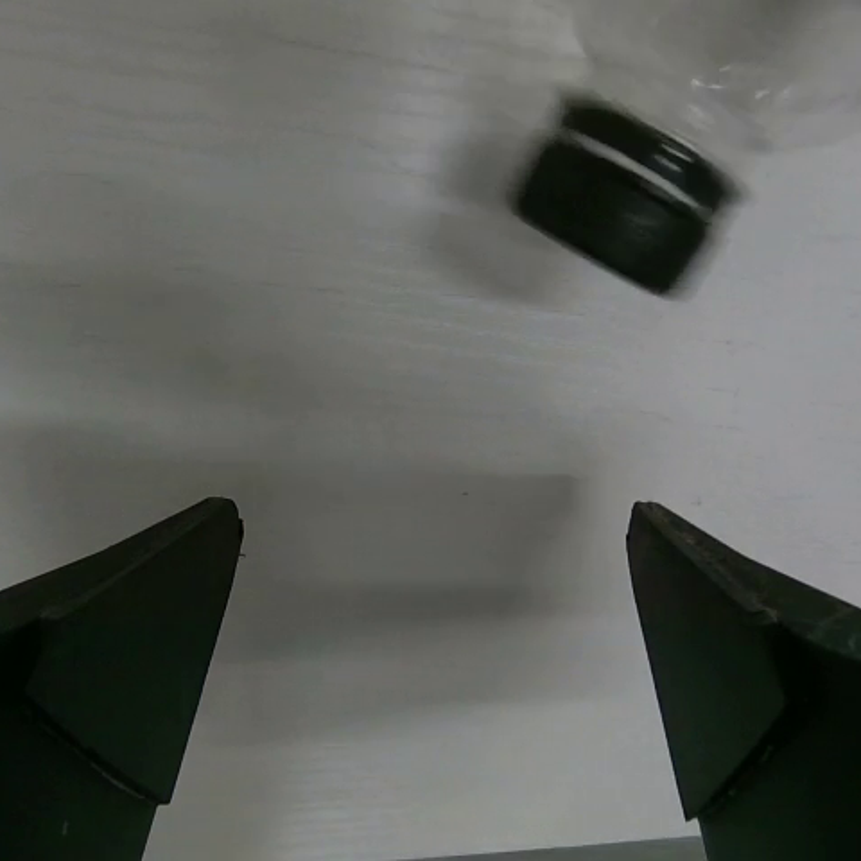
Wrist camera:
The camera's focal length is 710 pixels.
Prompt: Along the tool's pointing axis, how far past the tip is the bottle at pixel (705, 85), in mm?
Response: Roughly 62 mm

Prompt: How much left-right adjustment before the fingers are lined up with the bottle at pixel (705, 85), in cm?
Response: Right: 5.5 cm

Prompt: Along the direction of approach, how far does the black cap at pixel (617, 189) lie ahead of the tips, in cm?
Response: Roughly 2.8 cm

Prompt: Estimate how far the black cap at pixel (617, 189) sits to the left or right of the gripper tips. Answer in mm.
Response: Right: 33 mm

